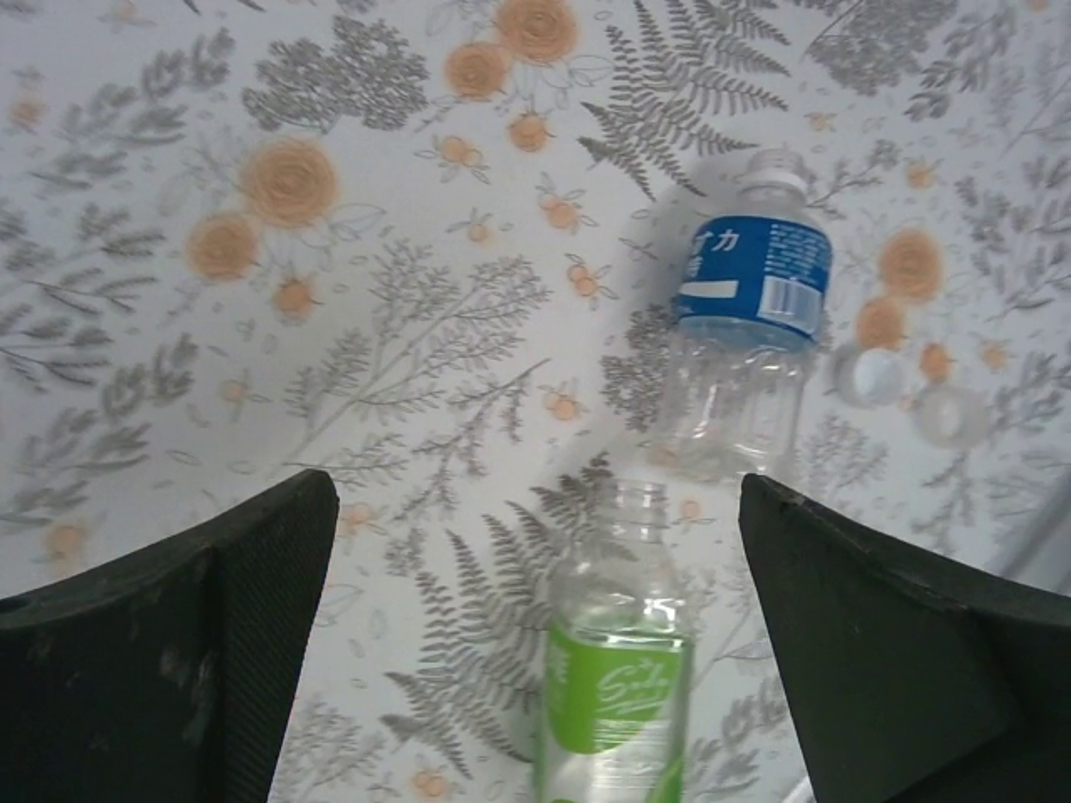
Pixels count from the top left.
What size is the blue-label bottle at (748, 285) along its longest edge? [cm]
15.9cm.
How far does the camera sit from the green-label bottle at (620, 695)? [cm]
25.0cm.
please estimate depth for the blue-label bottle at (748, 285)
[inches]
10.8in.
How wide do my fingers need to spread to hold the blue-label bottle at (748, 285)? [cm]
6.3cm.
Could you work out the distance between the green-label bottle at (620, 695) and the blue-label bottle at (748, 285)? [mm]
173mm.
